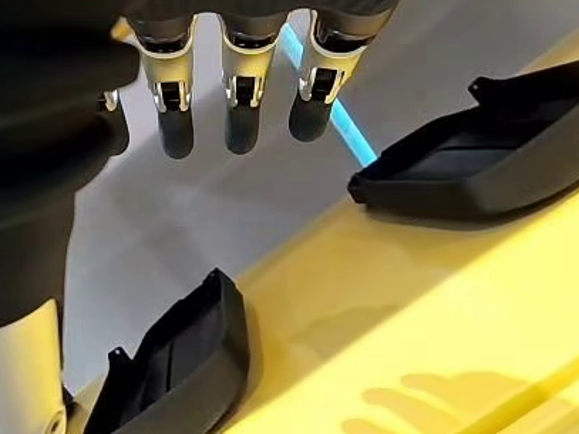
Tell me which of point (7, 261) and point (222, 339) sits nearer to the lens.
Point (7, 261).
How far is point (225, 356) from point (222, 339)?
0.4 inches.
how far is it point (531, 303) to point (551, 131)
3.6 inches.
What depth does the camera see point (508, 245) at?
9.3 inches.
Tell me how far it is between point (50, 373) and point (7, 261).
1.0 inches.
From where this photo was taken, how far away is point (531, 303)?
7.4 inches.
